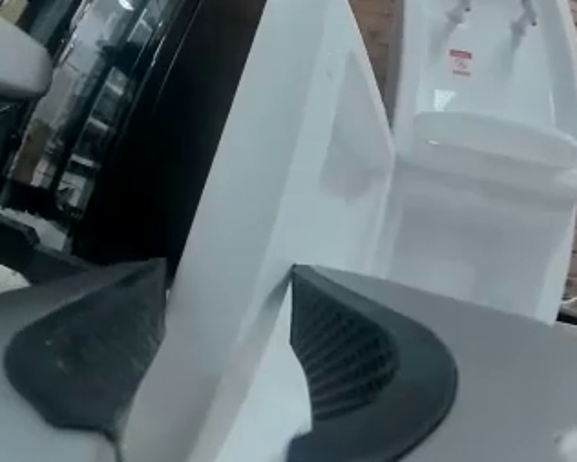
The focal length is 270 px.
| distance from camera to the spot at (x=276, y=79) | 100 mm |
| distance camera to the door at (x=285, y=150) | 101 mm |
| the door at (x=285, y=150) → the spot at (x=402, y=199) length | 262 mm |
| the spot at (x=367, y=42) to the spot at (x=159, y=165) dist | 694 mm |
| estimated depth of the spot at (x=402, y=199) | 326 mm |
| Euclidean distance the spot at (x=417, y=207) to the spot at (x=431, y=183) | 33 mm |
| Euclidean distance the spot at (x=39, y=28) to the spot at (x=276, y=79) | 428 mm |
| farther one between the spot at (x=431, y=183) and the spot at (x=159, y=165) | the spot at (x=159, y=165) |
